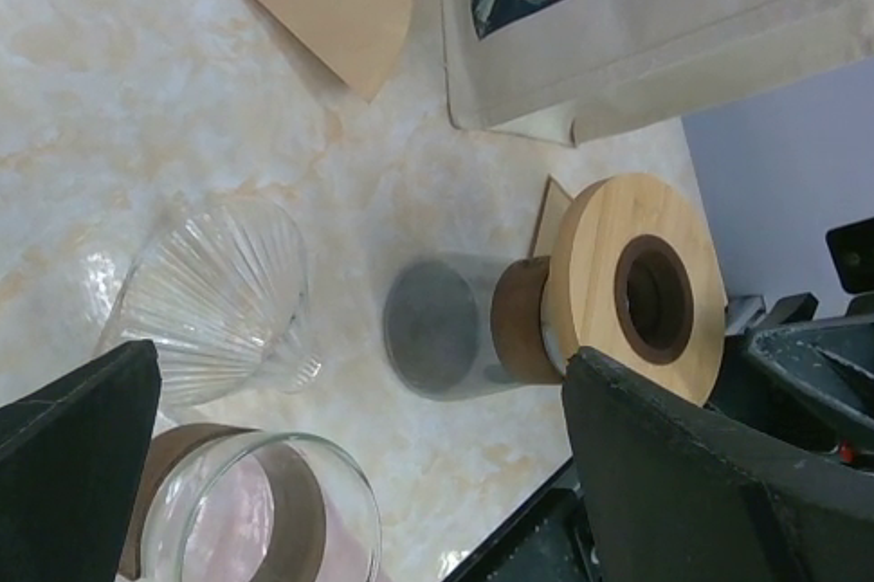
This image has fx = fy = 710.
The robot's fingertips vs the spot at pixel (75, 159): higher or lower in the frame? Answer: lower
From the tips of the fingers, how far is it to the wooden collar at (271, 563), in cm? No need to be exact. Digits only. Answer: 14
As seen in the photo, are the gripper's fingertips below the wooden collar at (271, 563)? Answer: no
